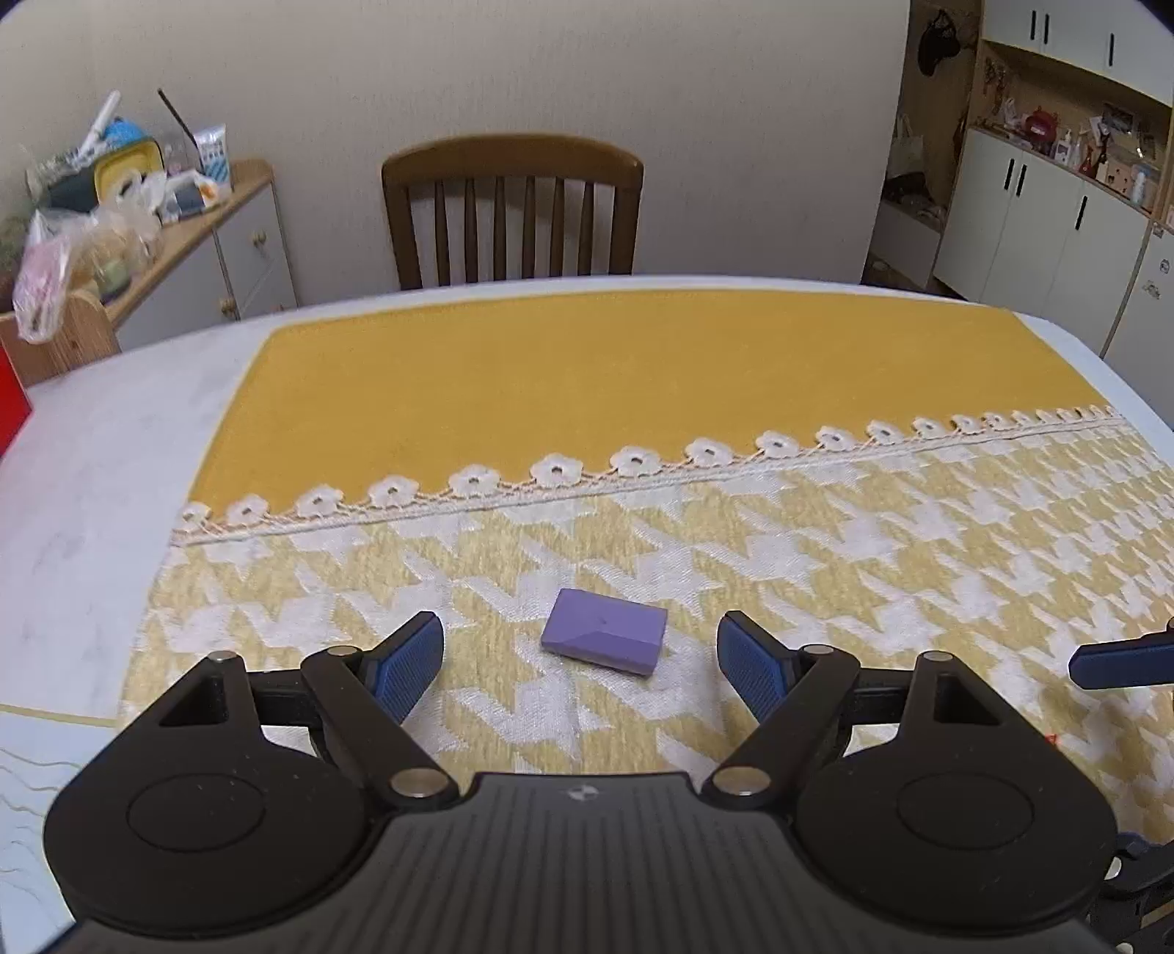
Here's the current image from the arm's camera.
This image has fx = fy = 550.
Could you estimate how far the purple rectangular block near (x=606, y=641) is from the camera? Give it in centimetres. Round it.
The camera is 17 cm from the purple rectangular block near (x=606, y=641).
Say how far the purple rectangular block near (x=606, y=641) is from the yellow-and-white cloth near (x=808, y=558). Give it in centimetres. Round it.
9 cm or so.
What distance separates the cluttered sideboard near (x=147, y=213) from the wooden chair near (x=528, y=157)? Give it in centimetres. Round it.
That's roughly 59 cm.
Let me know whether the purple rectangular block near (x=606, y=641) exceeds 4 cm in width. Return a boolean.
False
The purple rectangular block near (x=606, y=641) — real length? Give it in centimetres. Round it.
My estimate is 4 cm.
